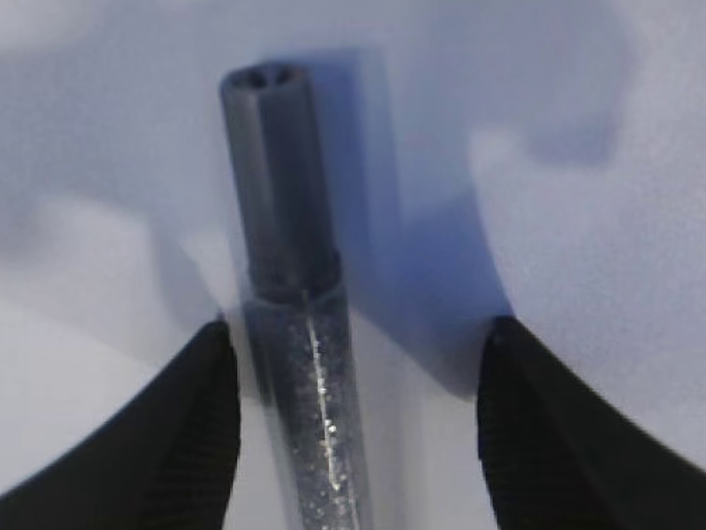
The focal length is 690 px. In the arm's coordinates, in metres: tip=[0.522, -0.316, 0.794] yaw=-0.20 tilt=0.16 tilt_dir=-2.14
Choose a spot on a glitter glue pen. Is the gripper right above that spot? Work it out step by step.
Glitter glue pen: pixel (297, 365)
Spot straight below the gripper: (356, 340)
Gap right in the picture ≈ -0.008 m
Gap up in the picture ≈ 0.006 m (measured in the arm's xy plane; from this camera angle, the point appears below the landing spot)
Picture right, in the arm's axes = (cos(yaw), sin(yaw)) = (cos(-0.20), sin(-0.20)) = (0.980, -0.199)
Picture up, in the arm's axes = (-sin(yaw), cos(yaw)) = (0.199, 0.980)
Move = gap right × picture right + gap up × picture up = -0.008 × (0.980, -0.199) + 0.006 × (0.199, 0.980) = (-0.007, 0.007) m
New position = tip + move = (0.522, -0.316) + (-0.007, 0.007) = (0.515, -0.309) m
Length of the move = √((-0.007)² + 0.007²) = 0.010 m
Lined up (within 0.02 m)? 0.010 < 0.02, so yes
